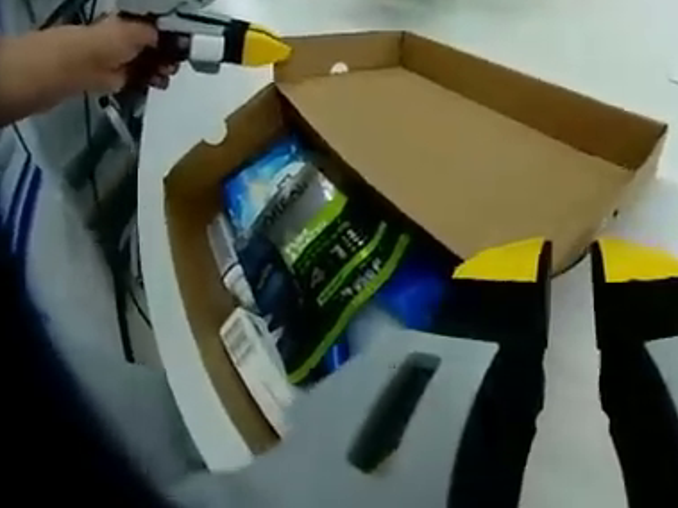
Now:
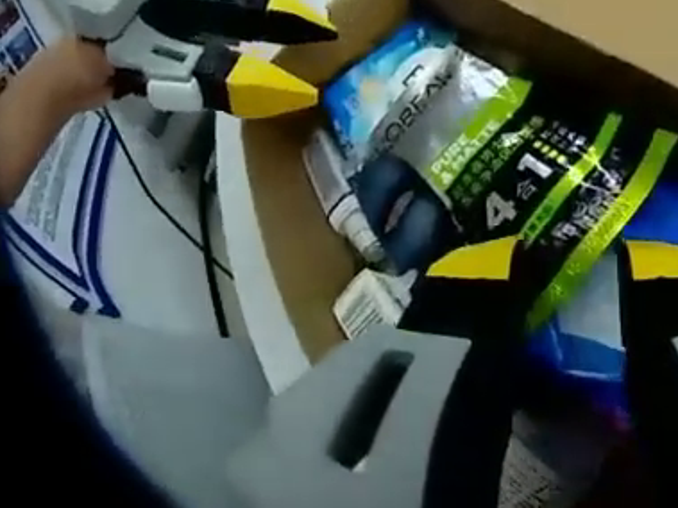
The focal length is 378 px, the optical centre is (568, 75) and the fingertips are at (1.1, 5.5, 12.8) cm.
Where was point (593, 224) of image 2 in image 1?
[361, 289]
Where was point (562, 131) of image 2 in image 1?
[357, 231]
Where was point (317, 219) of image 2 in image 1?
[215, 277]
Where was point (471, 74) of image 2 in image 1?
[321, 185]
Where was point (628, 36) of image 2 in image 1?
[400, 170]
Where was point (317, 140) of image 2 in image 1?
[218, 222]
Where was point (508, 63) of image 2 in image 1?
[337, 182]
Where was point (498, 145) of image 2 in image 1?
[323, 237]
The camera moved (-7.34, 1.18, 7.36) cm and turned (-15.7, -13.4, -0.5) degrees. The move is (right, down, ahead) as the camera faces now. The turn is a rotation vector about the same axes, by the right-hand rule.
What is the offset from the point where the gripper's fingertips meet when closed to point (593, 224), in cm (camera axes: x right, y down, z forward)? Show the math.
Same point in image 1: (361, 289)
Lens distortion: too large to triangulate
Depth ~ 11.8 cm
Right of the camera ~ 0.8 cm
Down from the camera ~ 4.9 cm
Offset = (right, down, depth) - fingertips = (0.8, 4.9, 11.8) - (1.1, 5.5, 12.8) = (-0.3, -0.6, -1.0) cm
Between the fingers? yes
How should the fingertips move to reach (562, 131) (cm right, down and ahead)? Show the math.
Same point in image 1: (357, 231)
Lens distortion: too large to triangulate
Depth ~ 15.1 cm
Right of the camera = (x - centre x) * depth / focal length = (562 - 568) * 15.1 / 378 = -0.2 cm
Down from the camera = (y - centre y) * depth / focal length = (131 - 75) * 15.1 / 378 = 2.2 cm
Offset = (right, down, depth) - fingertips = (-0.2, 2.2, 15.1) - (1.1, 5.5, 12.8) = (-1.3, -3.3, 2.3) cm
Between the fingers? no
